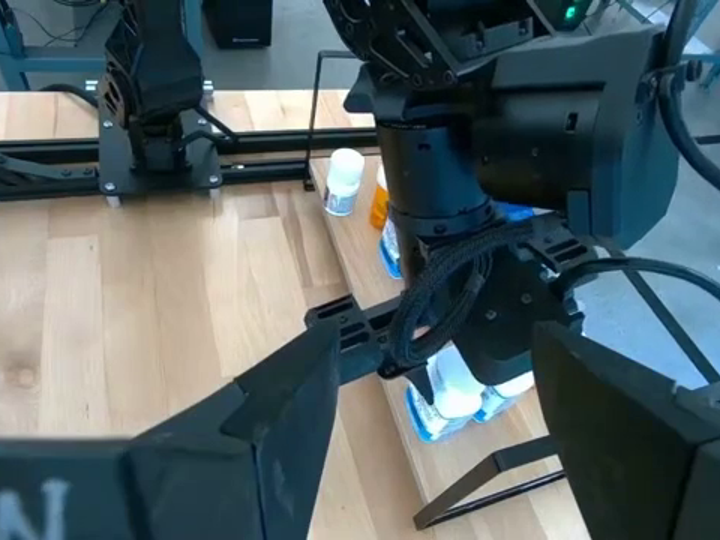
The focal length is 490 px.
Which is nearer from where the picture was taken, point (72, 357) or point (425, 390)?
point (425, 390)

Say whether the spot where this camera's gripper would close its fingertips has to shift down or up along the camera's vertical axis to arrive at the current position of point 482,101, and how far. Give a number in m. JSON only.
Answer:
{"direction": "up", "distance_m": 0.088}

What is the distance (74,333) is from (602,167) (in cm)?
45.6

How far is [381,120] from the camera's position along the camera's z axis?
229 mm

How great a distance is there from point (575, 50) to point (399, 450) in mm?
361

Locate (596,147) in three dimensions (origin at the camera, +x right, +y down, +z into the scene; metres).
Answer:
(0.082, -0.042, 0.163)

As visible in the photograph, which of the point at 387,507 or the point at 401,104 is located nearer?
the point at 401,104

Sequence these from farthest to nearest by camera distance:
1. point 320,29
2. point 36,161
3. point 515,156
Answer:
point 320,29 > point 36,161 > point 515,156

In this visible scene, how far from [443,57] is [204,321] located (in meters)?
0.37

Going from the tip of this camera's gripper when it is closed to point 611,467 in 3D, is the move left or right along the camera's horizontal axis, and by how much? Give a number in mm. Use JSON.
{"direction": "right", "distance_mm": 23}

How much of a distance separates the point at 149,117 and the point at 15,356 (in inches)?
10.08

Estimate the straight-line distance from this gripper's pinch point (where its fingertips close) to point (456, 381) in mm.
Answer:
259

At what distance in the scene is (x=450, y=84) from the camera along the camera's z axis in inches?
7.68

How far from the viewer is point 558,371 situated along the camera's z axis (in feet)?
0.29

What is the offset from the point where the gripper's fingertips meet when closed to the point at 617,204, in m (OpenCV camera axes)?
(0.075, -0.042, 0.059)

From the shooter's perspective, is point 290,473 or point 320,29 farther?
point 320,29

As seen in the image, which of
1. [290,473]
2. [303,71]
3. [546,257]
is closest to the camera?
[290,473]

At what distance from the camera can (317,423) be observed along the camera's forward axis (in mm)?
88

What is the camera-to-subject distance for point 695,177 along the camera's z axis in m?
2.40

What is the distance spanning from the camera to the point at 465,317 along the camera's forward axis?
239 millimetres

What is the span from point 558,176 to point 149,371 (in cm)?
39.2

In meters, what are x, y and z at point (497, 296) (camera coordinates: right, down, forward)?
(0.069, 0.013, 0.239)

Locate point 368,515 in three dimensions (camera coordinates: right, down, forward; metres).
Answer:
(0.007, 0.202, 0.397)

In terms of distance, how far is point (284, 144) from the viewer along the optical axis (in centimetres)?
64.8

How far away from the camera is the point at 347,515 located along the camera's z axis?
1.294ft

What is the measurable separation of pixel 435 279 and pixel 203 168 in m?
0.42

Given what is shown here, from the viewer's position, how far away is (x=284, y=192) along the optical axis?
0.61 metres
